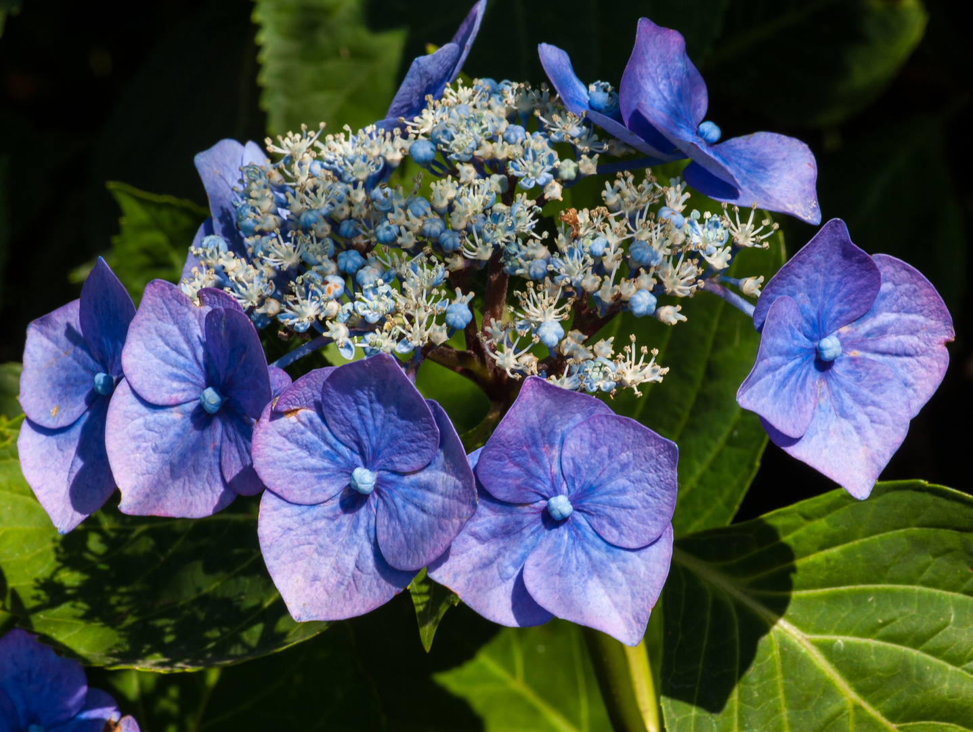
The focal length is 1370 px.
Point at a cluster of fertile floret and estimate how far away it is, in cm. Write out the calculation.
Pixel: (459, 230)
Edge pixels: (206, 240), (756, 245)
Size in the image = √((756 - 206)² + (245 - 240)²) = 550 px
True size ≈ 7.2 cm
Distance = focal length × true size / size in the image = 1370 × 7.2 / 550 = 17.9 cm
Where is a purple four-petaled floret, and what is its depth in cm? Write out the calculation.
Pixel: (687, 129)
Edge pixels: (541, 45), (819, 209)
Size in the image = √((819 - 541)² + (209 - 45)²) = 323 px
True size ≈ 4.3 cm
Distance = focal length × true size / size in the image = 1370 × 4.3 / 323 = 18.2 cm
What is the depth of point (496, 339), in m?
0.176
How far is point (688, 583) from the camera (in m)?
0.207
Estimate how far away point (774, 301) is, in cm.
16.8
